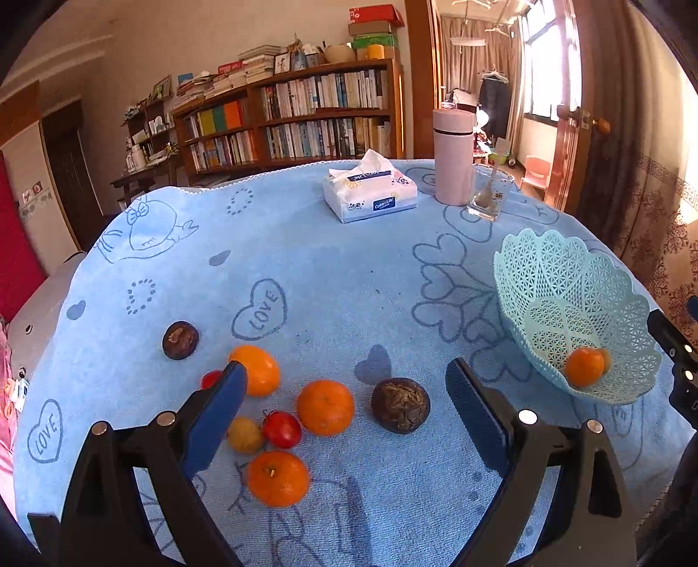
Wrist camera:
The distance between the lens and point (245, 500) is 12.9 cm.
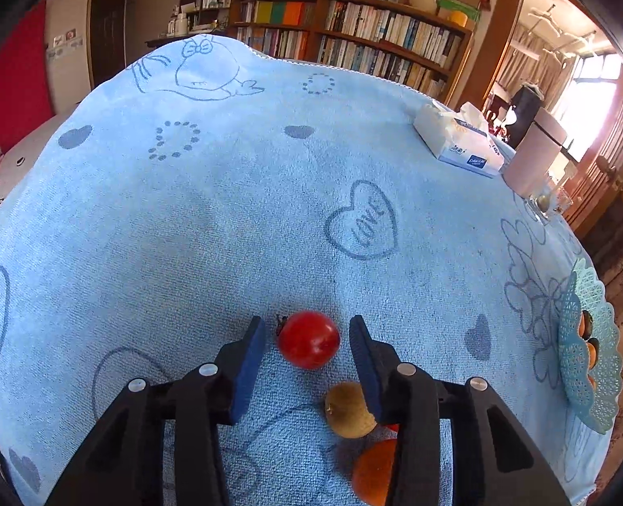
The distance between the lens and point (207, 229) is 15.2 cm.
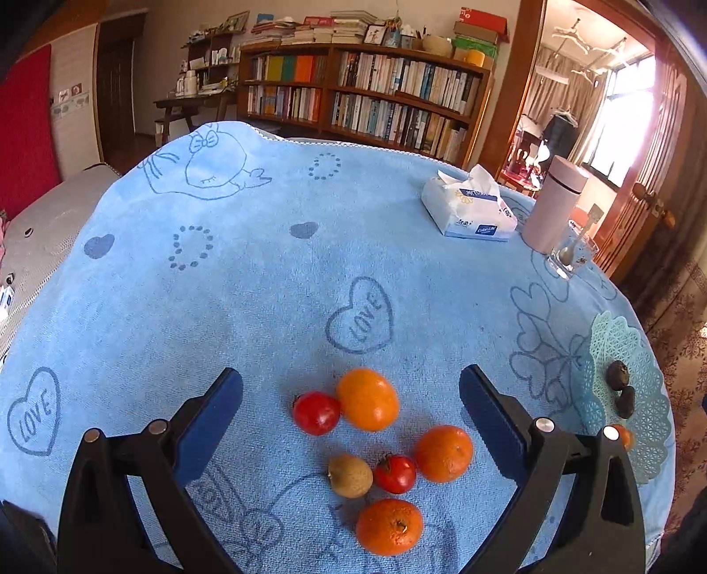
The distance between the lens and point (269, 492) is 12.7 cm.
